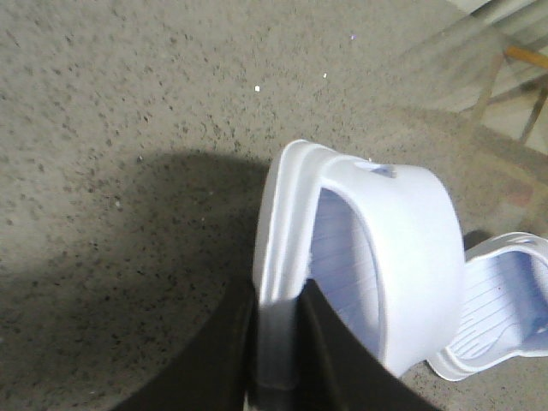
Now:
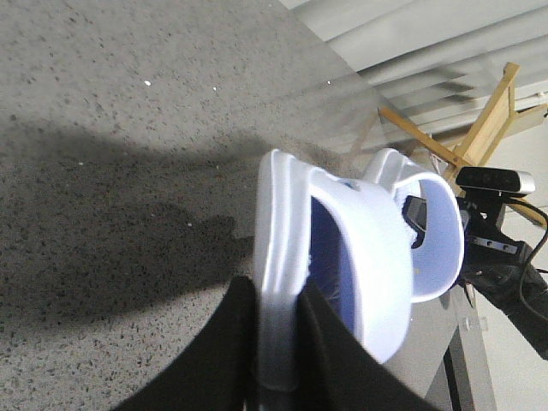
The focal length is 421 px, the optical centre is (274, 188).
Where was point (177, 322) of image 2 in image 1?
hidden
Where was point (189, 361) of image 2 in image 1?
on the gripper
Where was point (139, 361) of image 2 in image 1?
hidden
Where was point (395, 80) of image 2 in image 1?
[517, 12]
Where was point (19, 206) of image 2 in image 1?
[163, 254]
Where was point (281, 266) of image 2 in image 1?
moved
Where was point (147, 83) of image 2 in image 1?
[257, 88]
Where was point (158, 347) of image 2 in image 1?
hidden
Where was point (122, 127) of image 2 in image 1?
[243, 143]
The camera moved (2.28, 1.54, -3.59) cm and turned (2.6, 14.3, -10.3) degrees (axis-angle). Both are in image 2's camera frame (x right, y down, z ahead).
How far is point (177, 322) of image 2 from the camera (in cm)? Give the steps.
In image 1: hidden, so can't triangulate
Depth ≈ 28.3 cm
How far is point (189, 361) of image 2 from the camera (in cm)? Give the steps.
In image 1: it moves with the camera, so can't triangulate
Depth ≈ 7.3 cm
